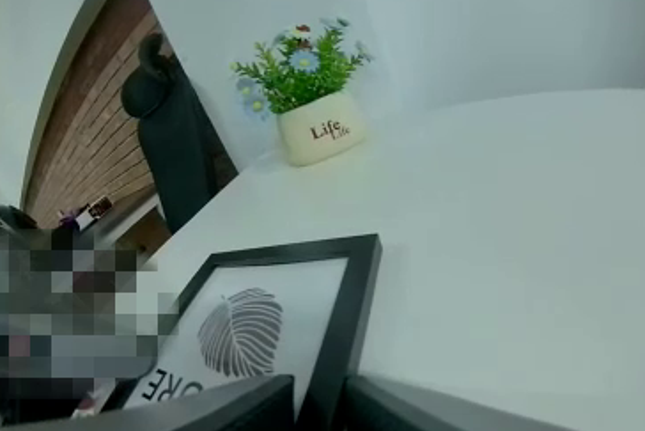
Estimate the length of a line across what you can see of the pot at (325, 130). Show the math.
Real span ≈ 11.3 cm
Opposite edges: (283, 145), (360, 114)
Apparent span = √((360 - 283)² + (145 - 114)²) = 83 px
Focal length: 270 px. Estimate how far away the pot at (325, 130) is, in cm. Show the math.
Distance = focal length · real span / apparent span = 270 · 11.3 / 83 = 36.8 cm
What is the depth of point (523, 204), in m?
0.157
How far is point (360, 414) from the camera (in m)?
0.090
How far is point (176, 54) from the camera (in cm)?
46.0
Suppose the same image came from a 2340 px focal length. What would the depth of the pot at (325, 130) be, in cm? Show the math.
Distance = focal length · real span / apparent span = 2340 · 11.3 / 83 = 318.6 cm
